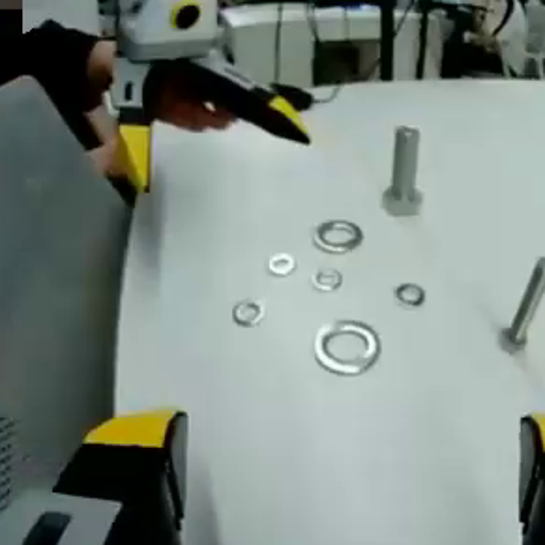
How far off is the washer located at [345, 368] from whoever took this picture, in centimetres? Close to 20.1 cm.
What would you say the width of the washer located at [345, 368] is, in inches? That'd be about 1.4 in.
